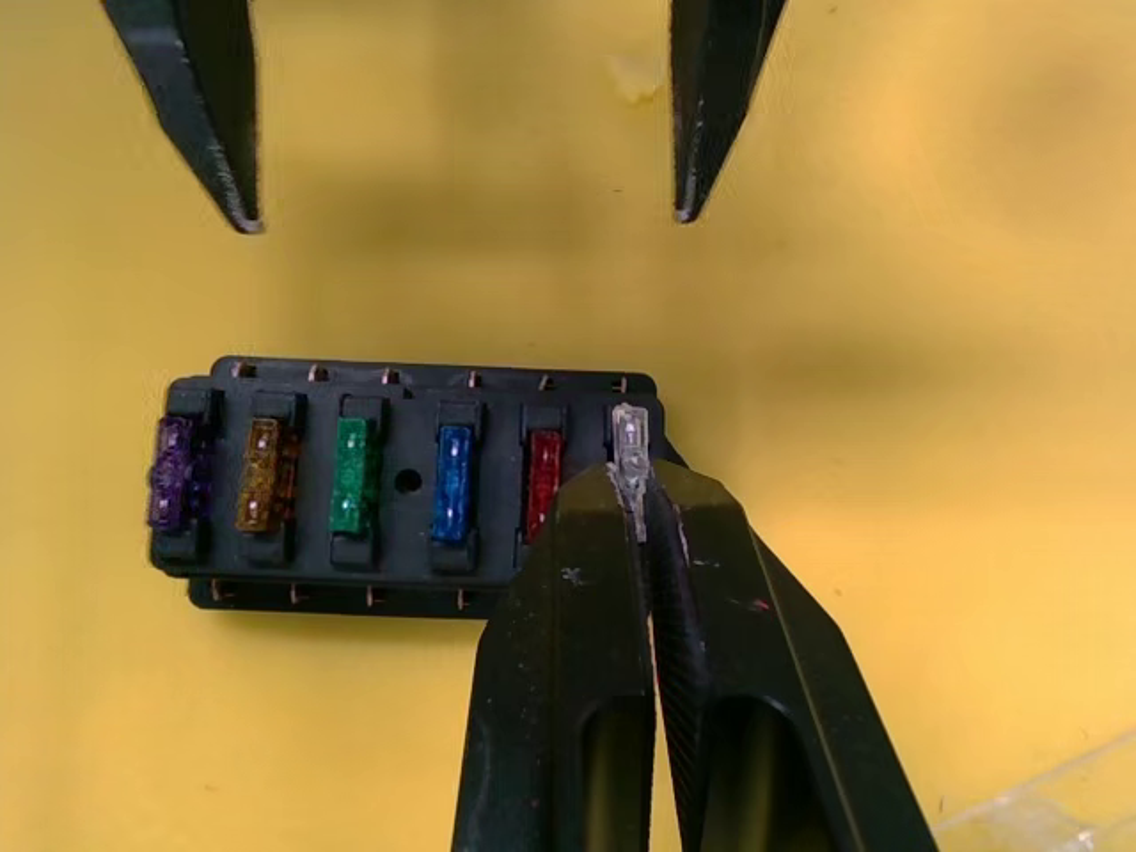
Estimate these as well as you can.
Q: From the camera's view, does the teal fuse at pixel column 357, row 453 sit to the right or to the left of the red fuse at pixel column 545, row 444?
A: left
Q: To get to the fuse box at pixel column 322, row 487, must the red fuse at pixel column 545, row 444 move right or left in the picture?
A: left
